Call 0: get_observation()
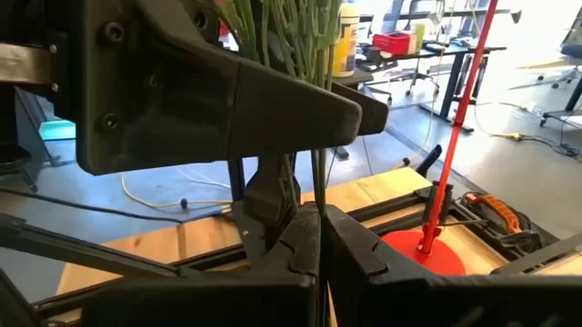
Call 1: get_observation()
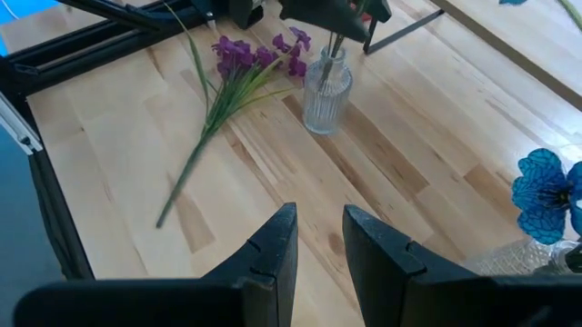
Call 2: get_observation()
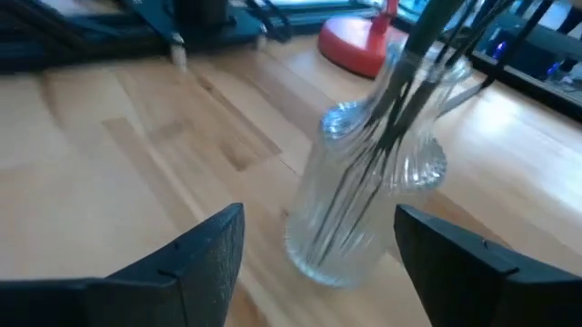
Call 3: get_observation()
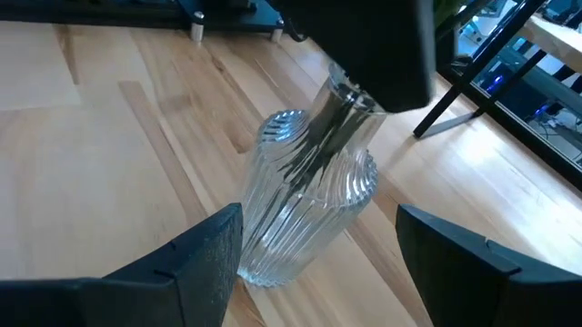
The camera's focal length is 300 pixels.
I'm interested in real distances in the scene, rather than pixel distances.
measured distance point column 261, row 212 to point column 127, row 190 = 0.3 feet
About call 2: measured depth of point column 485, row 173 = 0.9 feet
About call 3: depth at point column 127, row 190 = 0.6 feet
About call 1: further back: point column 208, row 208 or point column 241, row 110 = Point column 241, row 110
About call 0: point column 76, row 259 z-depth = 1.1 feet
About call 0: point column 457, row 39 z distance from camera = 8.2 feet
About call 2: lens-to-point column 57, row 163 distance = 0.6 feet
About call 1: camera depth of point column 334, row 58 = 1.1 feet
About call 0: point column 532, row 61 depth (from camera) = 11.3 feet
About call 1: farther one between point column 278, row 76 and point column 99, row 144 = Point column 278, row 76
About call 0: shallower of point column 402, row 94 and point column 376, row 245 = Point column 376, row 245
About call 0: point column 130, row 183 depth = 7.1 feet
